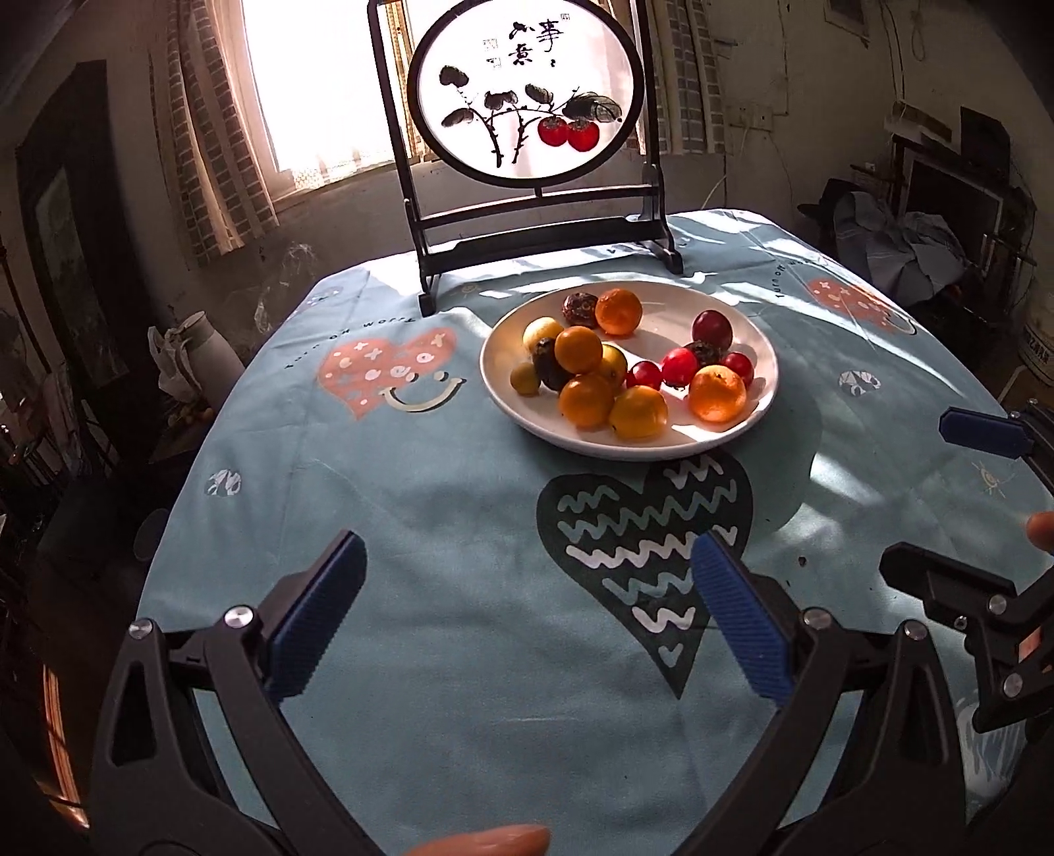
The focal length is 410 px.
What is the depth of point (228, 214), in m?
0.807
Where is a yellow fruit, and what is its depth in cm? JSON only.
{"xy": [638, 414], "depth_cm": 27.0}
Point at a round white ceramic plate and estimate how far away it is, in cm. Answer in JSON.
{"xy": [671, 307], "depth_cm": 41.0}
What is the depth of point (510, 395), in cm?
32.7
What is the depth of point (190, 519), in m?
0.271
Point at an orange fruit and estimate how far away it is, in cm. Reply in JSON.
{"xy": [715, 390], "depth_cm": 27.1}
